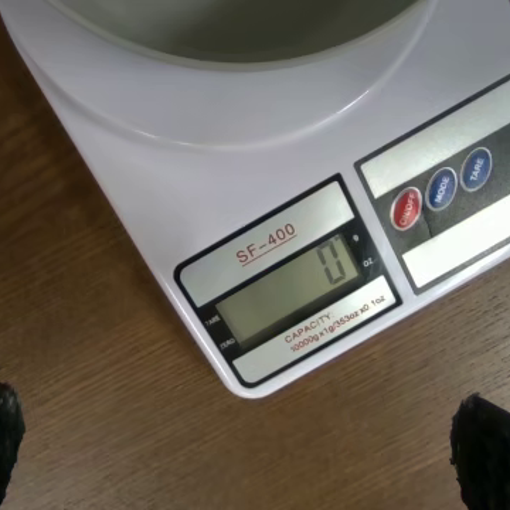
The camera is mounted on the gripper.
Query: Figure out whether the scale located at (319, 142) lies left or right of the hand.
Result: I'd say right.
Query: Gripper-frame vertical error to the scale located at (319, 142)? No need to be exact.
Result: Shift 0.04 m up.
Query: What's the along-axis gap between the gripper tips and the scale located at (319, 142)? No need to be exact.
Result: 0.09 m ahead.
